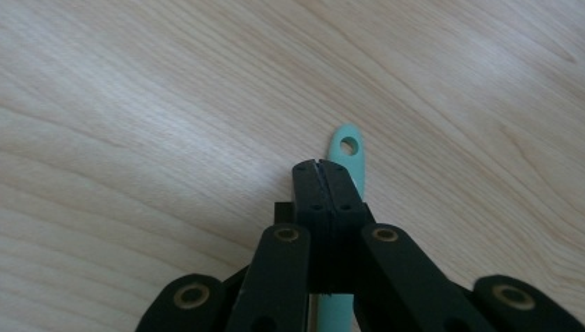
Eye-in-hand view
Which is further off, the point at 548,318 or the point at 81,49?
the point at 81,49

Which is further off, the point at 188,211 or the point at 500,59?
the point at 500,59

Determine whether the point at 78,127 is positioned at a distance of less than 20 centimetres from the camera.
yes

Please compute the straight-line distance between the point at 188,211 and the point at 347,311.
around 6.1 centimetres

what depth is the point at 18,73 at
around 10.1 centimetres

Estimate the camera's range to the point at 347,311.
around 9.0 centimetres

Please give distance of the point at 81,49 from the point at 78,127.
around 2.9 centimetres

